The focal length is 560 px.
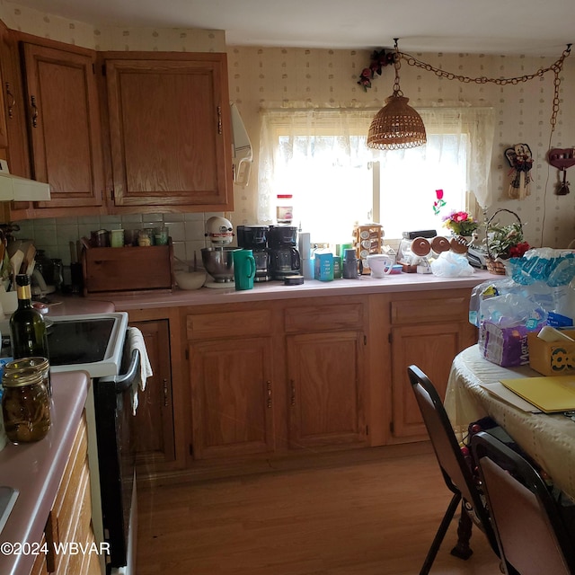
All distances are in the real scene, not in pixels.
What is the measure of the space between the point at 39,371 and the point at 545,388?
4.29 ft

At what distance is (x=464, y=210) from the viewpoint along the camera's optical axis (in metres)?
3.53

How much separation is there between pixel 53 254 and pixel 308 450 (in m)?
1.66

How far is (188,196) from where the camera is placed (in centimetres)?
275

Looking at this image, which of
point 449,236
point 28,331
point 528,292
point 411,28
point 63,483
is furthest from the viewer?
point 449,236

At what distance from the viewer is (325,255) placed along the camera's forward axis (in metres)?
2.94

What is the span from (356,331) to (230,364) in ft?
2.11

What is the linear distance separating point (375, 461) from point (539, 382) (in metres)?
1.44

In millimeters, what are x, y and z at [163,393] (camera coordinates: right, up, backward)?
(-577, -498, -2615)

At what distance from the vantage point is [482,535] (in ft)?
7.24

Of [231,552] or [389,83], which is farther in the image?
[389,83]

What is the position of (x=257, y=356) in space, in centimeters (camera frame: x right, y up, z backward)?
(-15, -33, -271)

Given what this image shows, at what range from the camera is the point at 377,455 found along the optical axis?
2.90m

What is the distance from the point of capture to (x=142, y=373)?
6.27 ft

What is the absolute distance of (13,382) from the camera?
1.07m

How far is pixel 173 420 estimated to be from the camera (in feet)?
8.67

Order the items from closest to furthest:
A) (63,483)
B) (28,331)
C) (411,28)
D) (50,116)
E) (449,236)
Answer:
(63,483)
(28,331)
(50,116)
(411,28)
(449,236)

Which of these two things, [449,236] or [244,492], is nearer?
[244,492]

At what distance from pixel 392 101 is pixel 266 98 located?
2.37 feet

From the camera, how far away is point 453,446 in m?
1.54

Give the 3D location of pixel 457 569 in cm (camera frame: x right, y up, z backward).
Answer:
(61, -101, -201)

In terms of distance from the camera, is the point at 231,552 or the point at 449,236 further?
the point at 449,236

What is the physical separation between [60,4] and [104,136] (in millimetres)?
575
